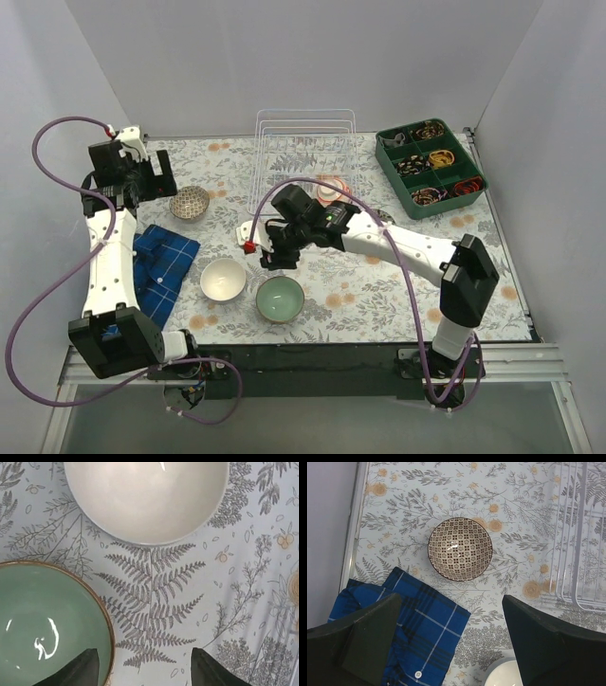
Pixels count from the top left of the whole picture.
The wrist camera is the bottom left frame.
the mint green bowl located at (19,634) sideways correction: 10.5 cm to the left
the white bowl located at (145,474) forward distance from tips along the gripper's pointing direction: 19.4 cm
the mint green bowl located at (19,634) offset from the jaw tips along pointing direction: 7.8 cm
